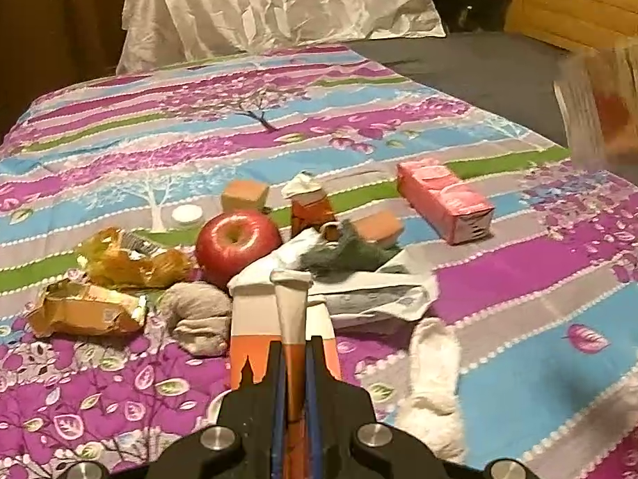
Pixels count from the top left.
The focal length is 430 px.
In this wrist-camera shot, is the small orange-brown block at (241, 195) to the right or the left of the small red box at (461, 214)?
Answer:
left
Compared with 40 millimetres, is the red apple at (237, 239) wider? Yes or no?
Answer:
Yes
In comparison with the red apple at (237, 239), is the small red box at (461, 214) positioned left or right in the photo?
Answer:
right
